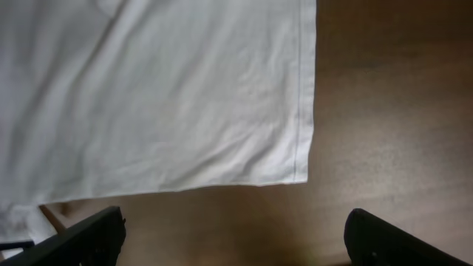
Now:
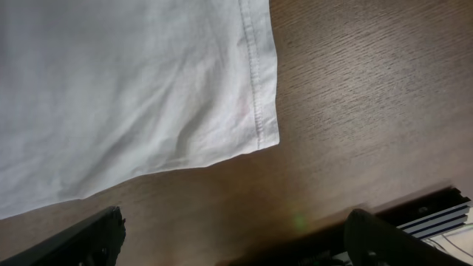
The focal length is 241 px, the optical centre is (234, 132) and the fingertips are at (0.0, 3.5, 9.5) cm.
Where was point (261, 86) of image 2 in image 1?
[301, 143]
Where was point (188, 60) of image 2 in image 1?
[264, 121]
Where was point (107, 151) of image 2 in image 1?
[201, 163]
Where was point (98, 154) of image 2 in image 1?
[195, 164]
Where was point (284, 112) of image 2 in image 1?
[313, 162]
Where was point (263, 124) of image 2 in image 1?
[299, 166]
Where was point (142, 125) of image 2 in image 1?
[227, 152]
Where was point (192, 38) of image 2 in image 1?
[270, 110]
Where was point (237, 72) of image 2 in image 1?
[290, 132]
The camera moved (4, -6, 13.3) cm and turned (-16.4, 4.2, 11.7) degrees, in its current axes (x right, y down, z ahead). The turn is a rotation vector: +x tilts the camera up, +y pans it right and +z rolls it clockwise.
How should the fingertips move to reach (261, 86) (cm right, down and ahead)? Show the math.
In image 1: (301, 143)
Lens distortion: small
With the camera's turn undone = (301, 143) rotated by (16.4, -4.2, -11.7) degrees = (278, 61)
Parallax in y = 61 - 86 = -25 px
Pixels from centre = 61 - 132 = -71 px
Depth = (focal length × move down - pixels from centre × move ahead) / parallax = (241 × (-6) - (-71) × 13.3) / (-25) = (-1446 - (-944.3)) / (-25) = -501.7 / (-25) = 20.1 cm
Right of the camera = (x - centre x) × depth / focal length = (261 - 234) × 20.1 / 241 = 2.3 cm
Down from the camera = (y - centre y) × depth / focal length = (86 - 132) × 20.1 / 241 = -3.8 cm
Offset = (right, down, depth) - fingertips = (2.3, -3.8, 20.1) - (0.0, 3.5, 9.5) = (2.3, -7.3, 10.6) cm
Would the fingertips close on that exact spot? no
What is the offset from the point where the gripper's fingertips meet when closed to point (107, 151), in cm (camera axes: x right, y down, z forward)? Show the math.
In image 1: (201, 163)
Lens distortion: small
With the camera's turn undone = (201, 163) rotated by (16.4, -4.2, -11.7) degrees = (183, 102)
Parallax in x = 183 - 107 = 76 px
Pixels from centre = 183 - 234 = -51 px
Depth = (focal length × move right - pixels from centre × move ahead) / parallax = (241 × 4 - (-51) × 13.3) / 76 = (964 - (-678.3)) / 76 = 1642.3 / 76 = 21.6 cm
Right of the camera = (x - centre x) × depth / focal length = (107 - 234) × 21.6 / 241 = -11.4 cm
Down from the camera = (y - centre y) × depth / focal length = (151 - 132) × 21.6 / 241 = 1.7 cm
Offset = (right, down, depth) - fingertips = (-11.4, 1.7, 21.6) - (0.0, 3.5, 9.5) = (-11.4, -1.8, 12.1) cm
Would the fingertips close on that exact spot? no
